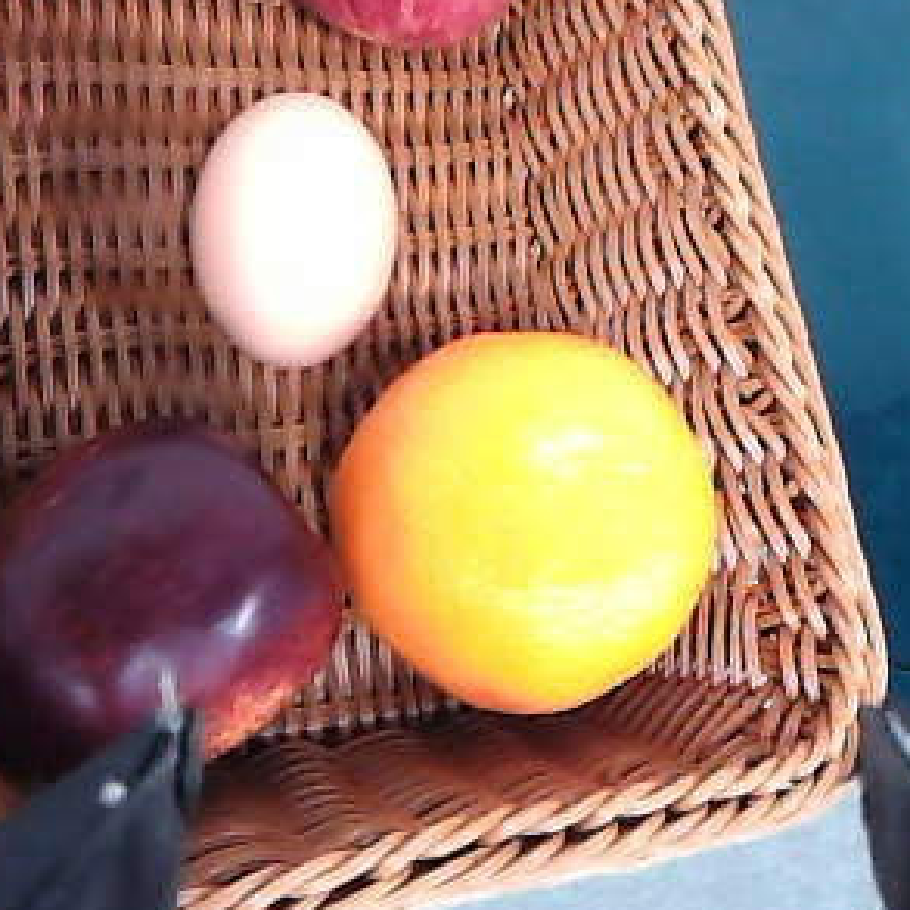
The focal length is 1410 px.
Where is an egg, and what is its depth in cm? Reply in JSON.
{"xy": [293, 231], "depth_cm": 28.8}
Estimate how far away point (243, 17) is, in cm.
34.3
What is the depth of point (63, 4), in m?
0.328
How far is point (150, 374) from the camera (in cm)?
30.9
